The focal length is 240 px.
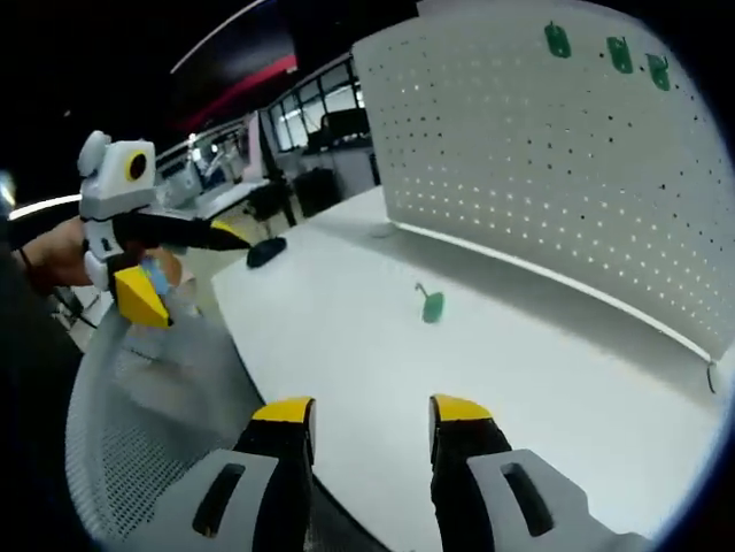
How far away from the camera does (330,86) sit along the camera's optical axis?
377.0 centimetres

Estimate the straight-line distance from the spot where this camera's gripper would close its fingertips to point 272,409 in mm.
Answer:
67

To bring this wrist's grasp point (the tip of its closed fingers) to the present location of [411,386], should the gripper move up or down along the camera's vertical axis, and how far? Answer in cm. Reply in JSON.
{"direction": "down", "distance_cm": 4.0}

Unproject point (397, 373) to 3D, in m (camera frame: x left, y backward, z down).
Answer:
(-0.025, -0.227, 0.086)

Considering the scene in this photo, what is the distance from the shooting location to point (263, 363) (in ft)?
0.863

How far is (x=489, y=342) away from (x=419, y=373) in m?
0.082

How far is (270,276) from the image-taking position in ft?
1.383

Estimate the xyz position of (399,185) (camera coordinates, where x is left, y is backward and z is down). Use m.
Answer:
(-0.048, -0.406, -0.176)

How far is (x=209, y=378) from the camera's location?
0.764 feet

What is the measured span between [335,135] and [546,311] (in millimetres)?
3002

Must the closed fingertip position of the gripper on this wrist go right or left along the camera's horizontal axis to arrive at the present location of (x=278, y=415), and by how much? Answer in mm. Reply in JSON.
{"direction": "left", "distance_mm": 49}

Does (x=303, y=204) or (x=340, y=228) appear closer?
(x=340, y=228)

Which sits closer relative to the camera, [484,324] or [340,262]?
[484,324]

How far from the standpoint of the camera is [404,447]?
166mm

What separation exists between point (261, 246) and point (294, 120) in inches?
224.89

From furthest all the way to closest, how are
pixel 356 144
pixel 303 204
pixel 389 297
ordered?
pixel 303 204
pixel 356 144
pixel 389 297

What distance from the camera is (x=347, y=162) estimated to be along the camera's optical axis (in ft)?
7.646

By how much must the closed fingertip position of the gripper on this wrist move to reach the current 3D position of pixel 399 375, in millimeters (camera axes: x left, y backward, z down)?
(-15, -97, 33)

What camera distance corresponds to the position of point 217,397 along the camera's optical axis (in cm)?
22.3

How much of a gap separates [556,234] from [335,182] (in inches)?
103.96

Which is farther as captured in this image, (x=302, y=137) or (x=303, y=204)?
(x=302, y=137)

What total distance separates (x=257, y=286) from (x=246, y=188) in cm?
54.3

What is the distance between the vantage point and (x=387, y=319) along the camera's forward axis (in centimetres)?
28.7

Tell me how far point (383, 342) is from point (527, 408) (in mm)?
166

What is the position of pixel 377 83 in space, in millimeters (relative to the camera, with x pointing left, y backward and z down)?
(-9, -292, -323)

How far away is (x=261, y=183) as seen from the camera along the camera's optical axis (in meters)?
0.693

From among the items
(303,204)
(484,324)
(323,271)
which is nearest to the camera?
(484,324)
